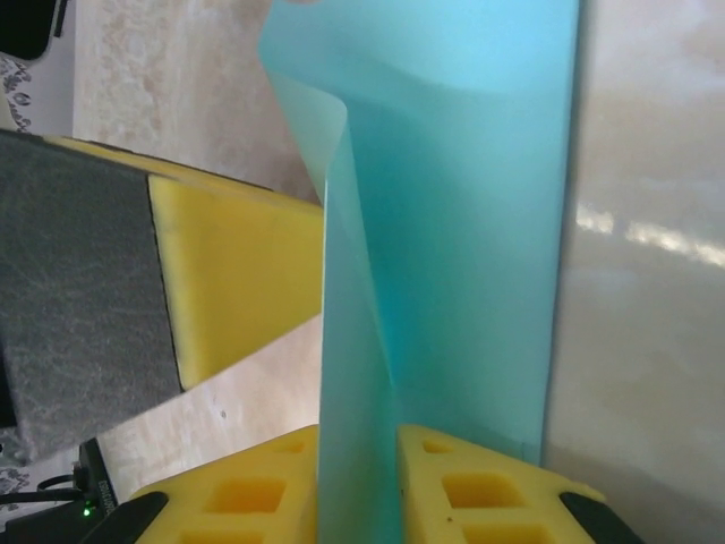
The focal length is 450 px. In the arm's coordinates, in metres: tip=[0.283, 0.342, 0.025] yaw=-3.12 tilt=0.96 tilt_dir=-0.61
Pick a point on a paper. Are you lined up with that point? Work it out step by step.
Paper: pixel (426, 108)
Spot straight below the gripper: (366, 445)
Offset right in the image ≈ 0.011 m
Offset up in the image ≈ 0.072 m
Image right, in the arm's axes = (cos(yaw), sin(yaw)) = (cos(-3.12), sin(-3.12)) = (-1.000, -0.022)
Image up, in the arm's axes = (-sin(yaw), cos(yaw)) = (0.022, -1.000)
Move = offset right × image right + offset up × image up = 0.011 × (-1.000, -0.022) + 0.072 × (0.022, -1.000) = (-0.009, -0.072) m
Goal = tip + move = (0.283, 0.342) + (-0.009, -0.072) = (0.274, 0.270) m
Length of the move = √((-0.009)² + (-0.072)²) = 0.073 m
Lined up (within 0.02 m)? 0.073 ≥ 0.02, so no
